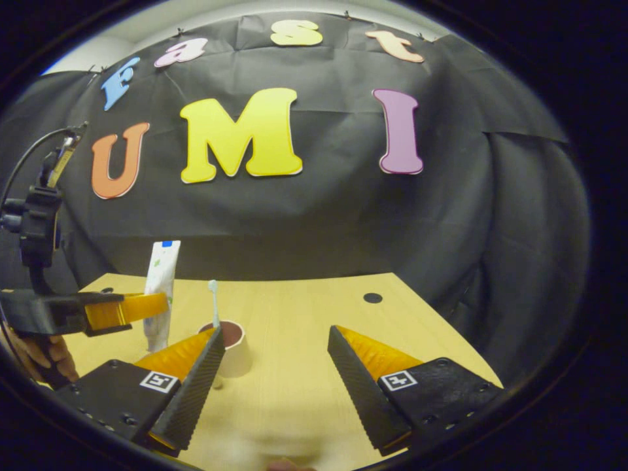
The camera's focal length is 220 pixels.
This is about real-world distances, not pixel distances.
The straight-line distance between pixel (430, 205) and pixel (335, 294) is 41.5cm.
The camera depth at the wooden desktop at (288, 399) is 21.0cm.
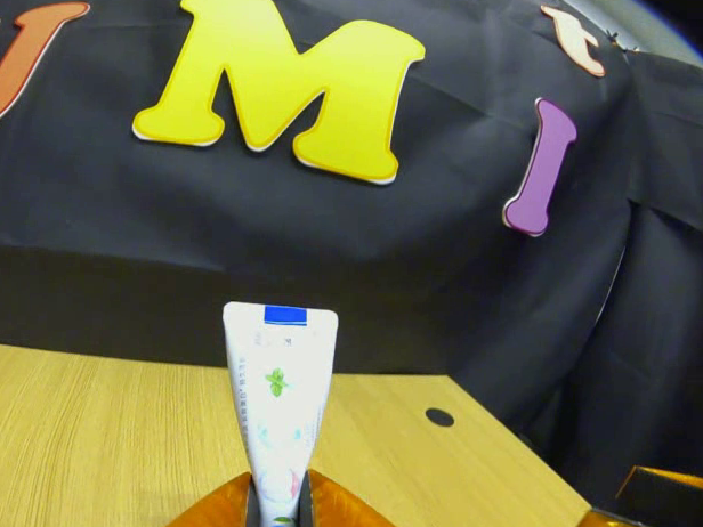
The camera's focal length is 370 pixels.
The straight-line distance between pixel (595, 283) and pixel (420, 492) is 54.6cm.
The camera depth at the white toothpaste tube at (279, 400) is 11.3cm.
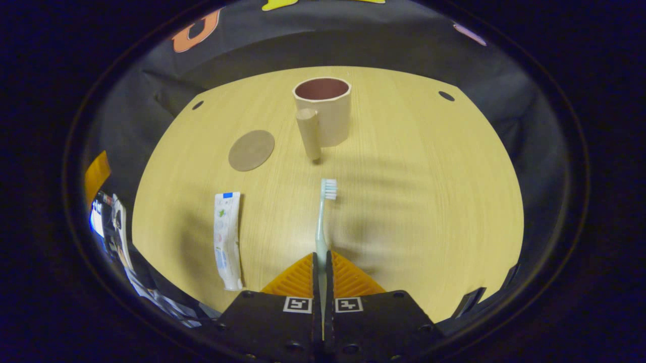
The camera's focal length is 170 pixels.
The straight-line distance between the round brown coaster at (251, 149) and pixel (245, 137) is 4.2cm.
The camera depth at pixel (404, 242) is 17.1cm.
